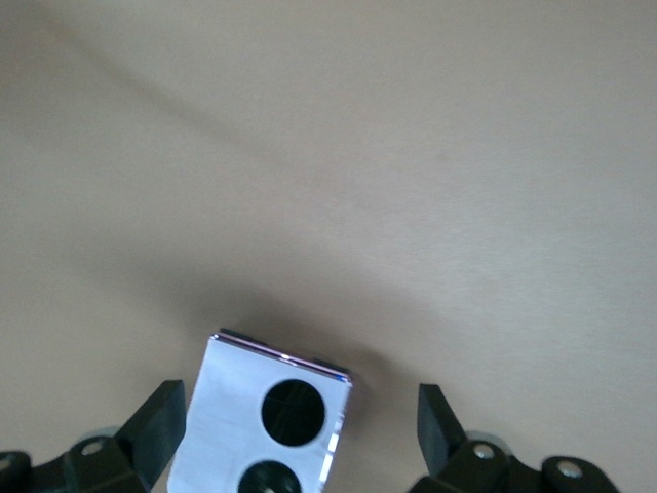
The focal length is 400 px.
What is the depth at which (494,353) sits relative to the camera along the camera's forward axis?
19.9 centimetres

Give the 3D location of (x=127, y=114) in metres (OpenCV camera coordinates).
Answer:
(-0.119, -0.078, 0.231)

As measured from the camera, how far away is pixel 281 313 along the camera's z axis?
0.213 m

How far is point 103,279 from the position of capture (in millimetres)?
225

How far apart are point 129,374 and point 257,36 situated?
0.204 metres

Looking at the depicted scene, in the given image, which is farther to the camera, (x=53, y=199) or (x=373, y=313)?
(x=53, y=199)

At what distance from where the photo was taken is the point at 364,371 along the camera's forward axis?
0.205m

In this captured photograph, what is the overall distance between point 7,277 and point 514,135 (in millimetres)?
298

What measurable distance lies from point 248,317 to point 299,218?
60mm

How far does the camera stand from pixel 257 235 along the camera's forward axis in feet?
0.713

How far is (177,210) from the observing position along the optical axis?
223mm

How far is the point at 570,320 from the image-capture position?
19.6cm

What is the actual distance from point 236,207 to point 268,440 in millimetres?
119

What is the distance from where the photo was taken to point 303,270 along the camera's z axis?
0.213m

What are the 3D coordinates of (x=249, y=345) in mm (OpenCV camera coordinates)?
(-39, 47, 190)

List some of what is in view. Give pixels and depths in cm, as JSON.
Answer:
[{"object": "pinkish-white phone", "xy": [268, 416], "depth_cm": 18.1}]

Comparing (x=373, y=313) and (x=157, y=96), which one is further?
(x=157, y=96)
